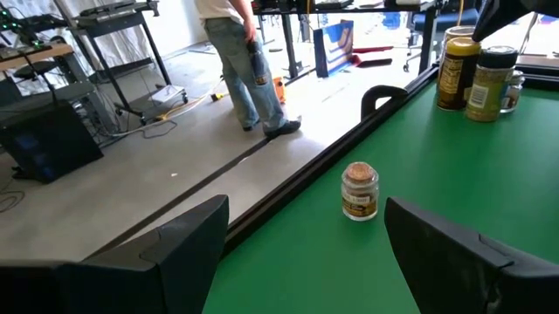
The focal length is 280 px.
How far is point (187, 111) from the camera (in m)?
2.709
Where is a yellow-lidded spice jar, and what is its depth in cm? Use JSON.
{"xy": [463, 48], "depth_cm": 42.3}
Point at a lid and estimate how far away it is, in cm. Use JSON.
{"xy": [500, 56], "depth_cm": 38.8}
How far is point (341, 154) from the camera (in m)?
0.419
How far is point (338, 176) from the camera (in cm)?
39.1
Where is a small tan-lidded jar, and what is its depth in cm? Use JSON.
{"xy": [360, 177], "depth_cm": 29.7}
